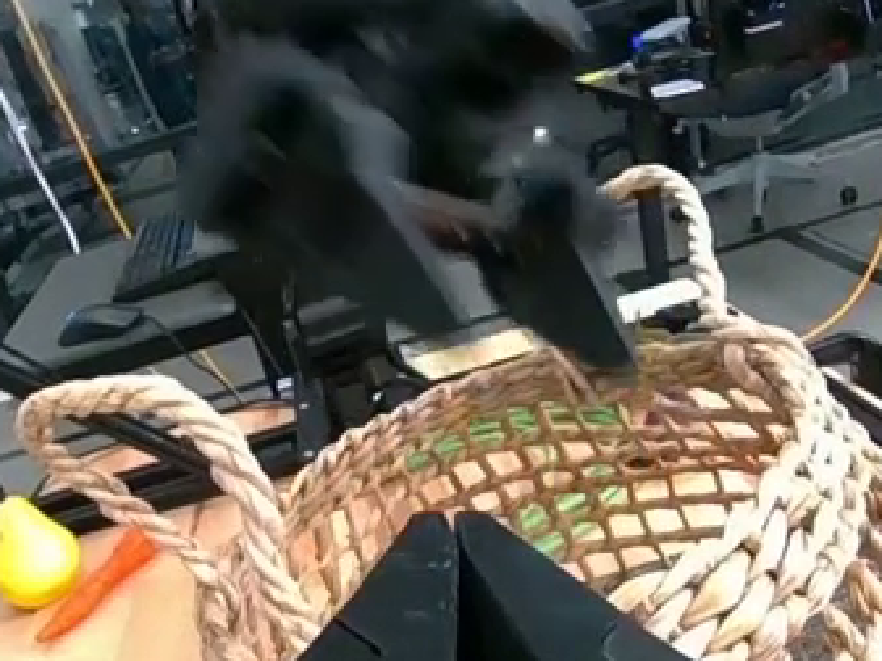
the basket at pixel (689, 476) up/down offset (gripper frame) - 14.5 cm down.
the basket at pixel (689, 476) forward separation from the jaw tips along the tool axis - 32.2 cm.
